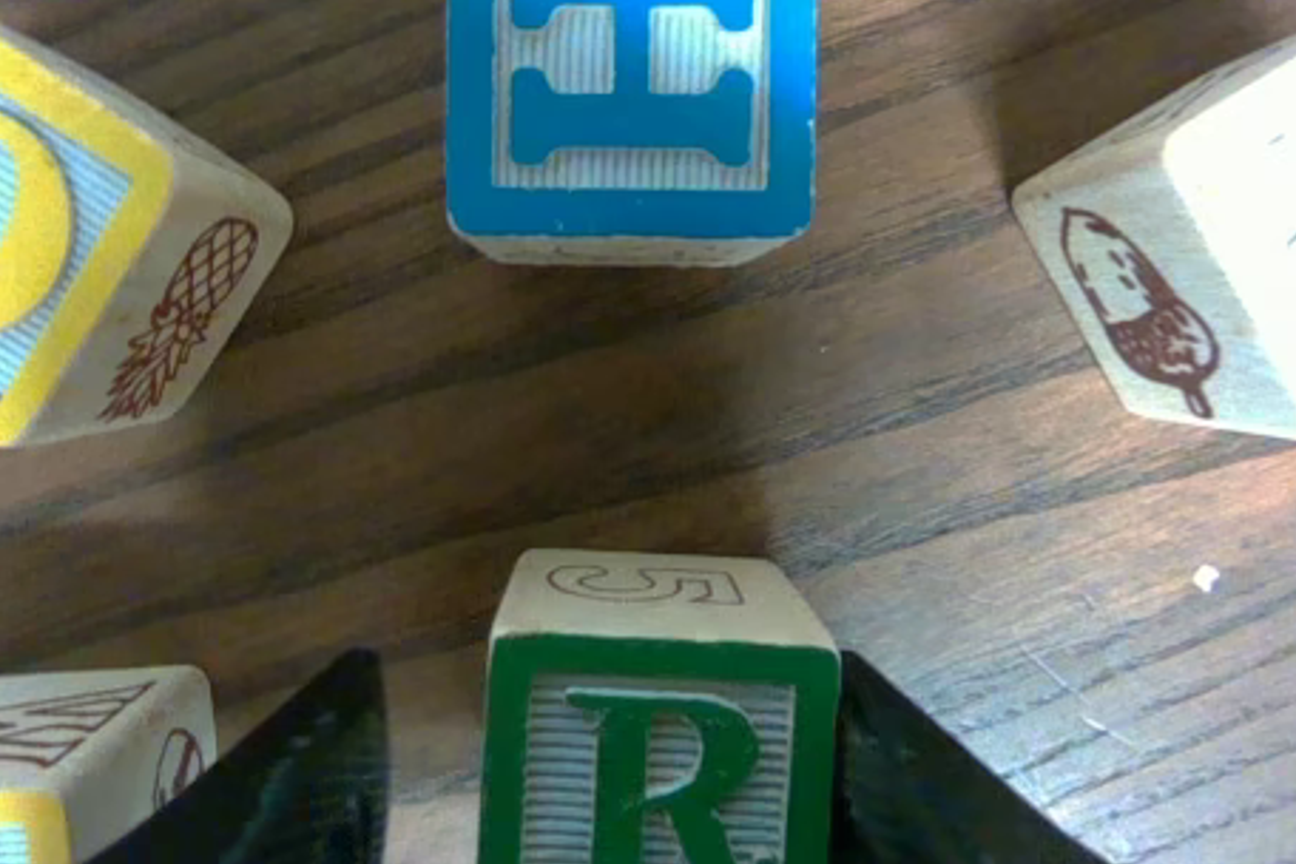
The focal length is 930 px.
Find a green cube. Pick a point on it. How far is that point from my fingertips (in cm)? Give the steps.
Where the fingertips would meet: pixel (579, 705), depth ~ 9.5 cm
Green cube: pixel (660, 652), depth ~ 7.7 cm
Ahead = object depth - fingertip depth = 7.7 - 9.5 = -1.8 cm
Right of the fingertips ~ 0.7 cm
Down from the fingertips ~ -1.1 cm
Total distance = sqrt(ahead**2 + right**2 + down**2) = sqrt((-1.8)**2 + 0.7**2 + (-1.1)**2) = 2.2 cm
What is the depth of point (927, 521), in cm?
10.7
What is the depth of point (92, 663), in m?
0.109
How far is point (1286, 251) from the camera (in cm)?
7.6
